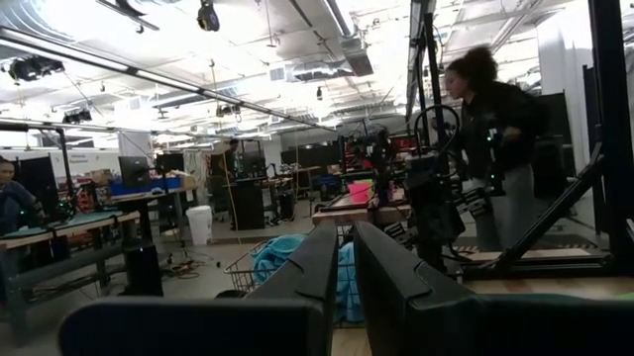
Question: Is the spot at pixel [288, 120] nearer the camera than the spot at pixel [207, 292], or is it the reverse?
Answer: spot at pixel [207, 292]

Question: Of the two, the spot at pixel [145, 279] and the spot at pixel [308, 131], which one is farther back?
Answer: spot at pixel [308, 131]

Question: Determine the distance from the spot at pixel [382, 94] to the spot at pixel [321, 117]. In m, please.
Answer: 1.2

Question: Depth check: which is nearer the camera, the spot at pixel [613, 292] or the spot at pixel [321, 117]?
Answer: spot at pixel [613, 292]

